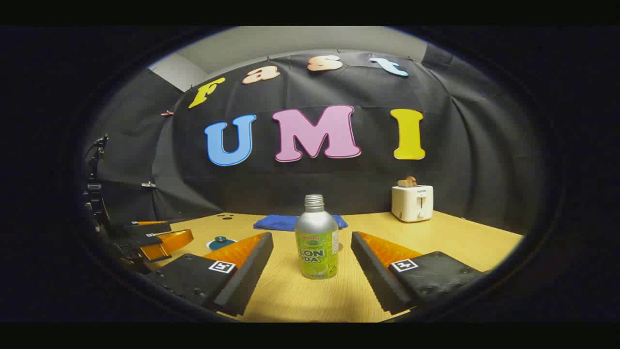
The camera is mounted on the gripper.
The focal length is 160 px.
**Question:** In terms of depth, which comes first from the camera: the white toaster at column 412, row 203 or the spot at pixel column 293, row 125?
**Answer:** The white toaster at column 412, row 203

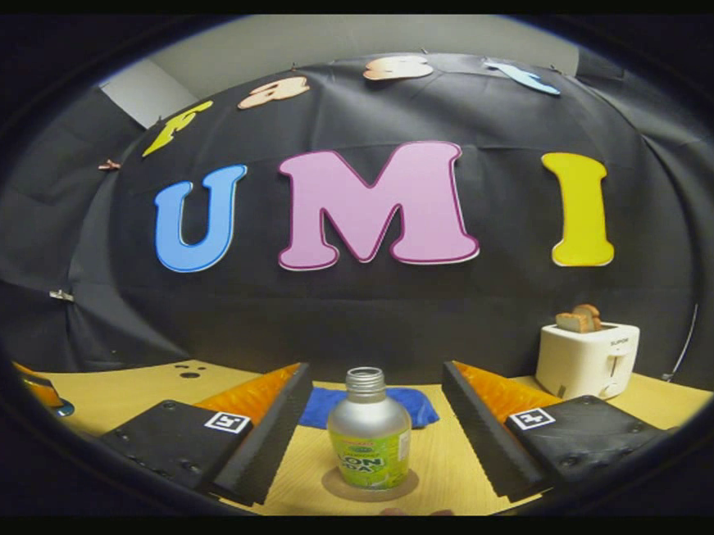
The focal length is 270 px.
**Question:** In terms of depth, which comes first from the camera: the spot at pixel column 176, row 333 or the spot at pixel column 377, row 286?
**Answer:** The spot at pixel column 377, row 286

